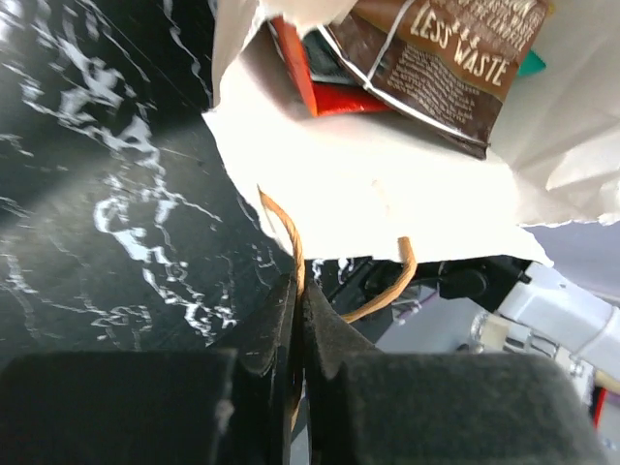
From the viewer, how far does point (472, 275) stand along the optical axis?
43.3 centimetres

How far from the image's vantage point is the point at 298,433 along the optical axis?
0.436 meters

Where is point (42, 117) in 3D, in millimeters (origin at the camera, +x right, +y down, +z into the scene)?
(-138, -62, 199)

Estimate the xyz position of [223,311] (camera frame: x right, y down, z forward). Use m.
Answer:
(-0.067, 0.064, 0.317)

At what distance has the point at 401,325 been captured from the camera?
570mm

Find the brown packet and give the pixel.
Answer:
(450, 58)

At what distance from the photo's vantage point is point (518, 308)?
0.411 meters

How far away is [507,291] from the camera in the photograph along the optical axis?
41.4 centimetres

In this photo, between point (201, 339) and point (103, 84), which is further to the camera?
point (201, 339)

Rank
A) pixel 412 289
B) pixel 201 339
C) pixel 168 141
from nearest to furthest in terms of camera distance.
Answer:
1. pixel 168 141
2. pixel 201 339
3. pixel 412 289

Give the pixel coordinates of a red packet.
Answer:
(334,92)

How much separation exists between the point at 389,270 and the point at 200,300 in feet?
0.866

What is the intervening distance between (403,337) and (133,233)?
456 mm

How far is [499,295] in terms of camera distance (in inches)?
16.55

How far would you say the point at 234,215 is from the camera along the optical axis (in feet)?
0.997

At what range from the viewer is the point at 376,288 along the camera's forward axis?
47.1cm

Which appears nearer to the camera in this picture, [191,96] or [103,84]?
[103,84]

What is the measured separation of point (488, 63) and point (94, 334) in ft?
0.966

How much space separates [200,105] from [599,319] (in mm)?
422
